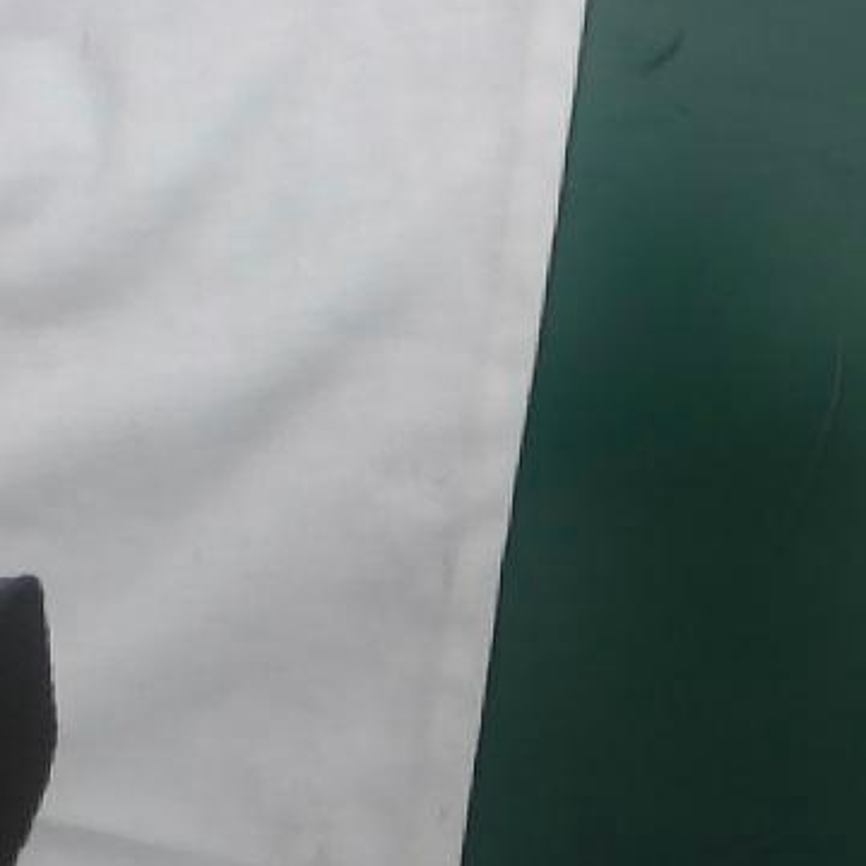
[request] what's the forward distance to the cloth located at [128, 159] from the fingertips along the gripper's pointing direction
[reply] Approx. 11.9 centimetres.
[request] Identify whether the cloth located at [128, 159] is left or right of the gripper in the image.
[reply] For the cloth located at [128, 159], it's left.
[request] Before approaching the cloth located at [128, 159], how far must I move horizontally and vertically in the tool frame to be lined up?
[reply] Shift 6.4 centimetres left and 2.9 centimetres up.
